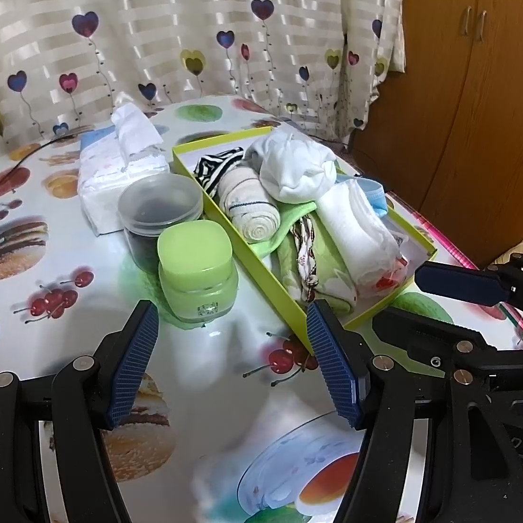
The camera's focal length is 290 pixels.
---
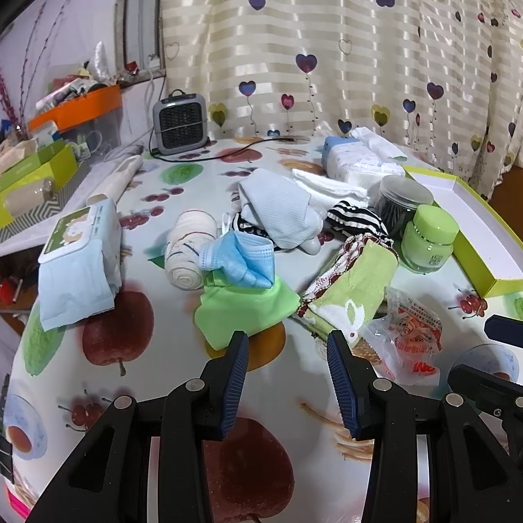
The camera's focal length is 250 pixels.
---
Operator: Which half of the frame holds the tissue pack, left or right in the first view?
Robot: Left.
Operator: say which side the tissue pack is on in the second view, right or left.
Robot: Right.
